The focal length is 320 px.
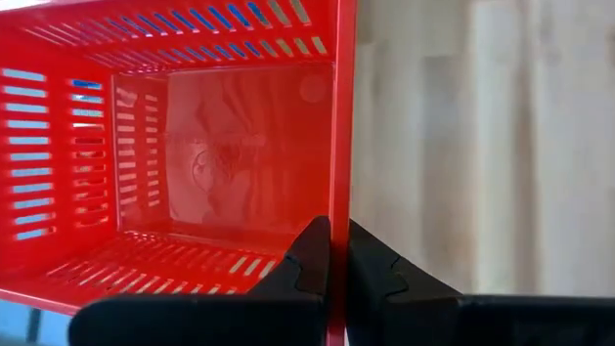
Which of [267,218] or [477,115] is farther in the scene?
[477,115]

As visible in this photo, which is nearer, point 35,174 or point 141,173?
point 35,174

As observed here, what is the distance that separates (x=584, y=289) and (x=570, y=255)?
0.084 ft

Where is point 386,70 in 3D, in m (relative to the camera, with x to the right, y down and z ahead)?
(0.074, -0.095, 0.296)

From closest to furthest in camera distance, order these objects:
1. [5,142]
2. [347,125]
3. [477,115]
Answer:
[347,125]
[5,142]
[477,115]

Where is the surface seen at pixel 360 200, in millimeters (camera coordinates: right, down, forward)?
(48, 25, 287)

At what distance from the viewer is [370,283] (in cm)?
6.6

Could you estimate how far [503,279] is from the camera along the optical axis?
0.247 m

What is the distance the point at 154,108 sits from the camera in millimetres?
234

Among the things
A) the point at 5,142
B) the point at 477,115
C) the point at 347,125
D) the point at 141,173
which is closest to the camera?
the point at 347,125

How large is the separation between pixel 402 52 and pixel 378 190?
0.130 metres

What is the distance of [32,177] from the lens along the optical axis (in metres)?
0.196

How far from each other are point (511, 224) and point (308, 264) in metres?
0.244

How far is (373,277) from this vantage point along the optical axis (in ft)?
0.217

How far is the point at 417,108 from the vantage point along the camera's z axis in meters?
0.283

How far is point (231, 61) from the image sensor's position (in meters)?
0.205

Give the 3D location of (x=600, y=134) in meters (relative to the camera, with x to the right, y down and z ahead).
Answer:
(0.227, -0.030, 0.241)

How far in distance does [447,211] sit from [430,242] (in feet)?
0.098

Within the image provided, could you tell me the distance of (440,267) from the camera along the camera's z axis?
0.856 ft

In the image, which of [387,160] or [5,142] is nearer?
[5,142]

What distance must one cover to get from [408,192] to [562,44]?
173 millimetres

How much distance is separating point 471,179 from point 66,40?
30.4 cm

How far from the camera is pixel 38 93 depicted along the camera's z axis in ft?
0.650
